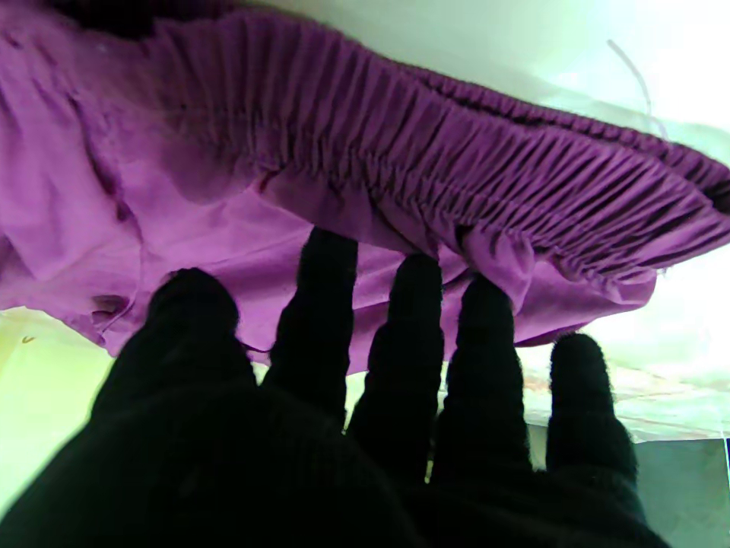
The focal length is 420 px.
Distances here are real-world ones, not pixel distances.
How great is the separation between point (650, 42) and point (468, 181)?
0.041m

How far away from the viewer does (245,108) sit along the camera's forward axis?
0.301 ft

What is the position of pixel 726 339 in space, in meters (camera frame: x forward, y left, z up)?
(0.198, -0.176, -0.032)

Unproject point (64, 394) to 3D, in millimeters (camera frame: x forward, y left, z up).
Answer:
(661, 476, -190)

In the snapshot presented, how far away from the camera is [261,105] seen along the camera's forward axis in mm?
90

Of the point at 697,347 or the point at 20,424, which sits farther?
the point at 20,424

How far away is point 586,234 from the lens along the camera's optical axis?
0.106m

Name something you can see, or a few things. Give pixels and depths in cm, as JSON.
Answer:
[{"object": "shorts", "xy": [412, 151], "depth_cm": 9.3}]

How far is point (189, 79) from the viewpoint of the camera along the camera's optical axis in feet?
0.285

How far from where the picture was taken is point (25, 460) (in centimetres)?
60.8

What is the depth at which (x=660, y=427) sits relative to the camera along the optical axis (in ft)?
1.585

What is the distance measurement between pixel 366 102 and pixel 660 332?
0.198 m

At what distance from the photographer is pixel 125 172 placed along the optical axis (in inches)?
4.76

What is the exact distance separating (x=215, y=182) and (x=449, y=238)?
6.4 centimetres

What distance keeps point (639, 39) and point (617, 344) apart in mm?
195

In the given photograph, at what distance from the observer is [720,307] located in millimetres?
167

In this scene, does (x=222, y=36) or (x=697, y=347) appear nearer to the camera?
(x=222, y=36)

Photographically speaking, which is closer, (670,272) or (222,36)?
(222,36)
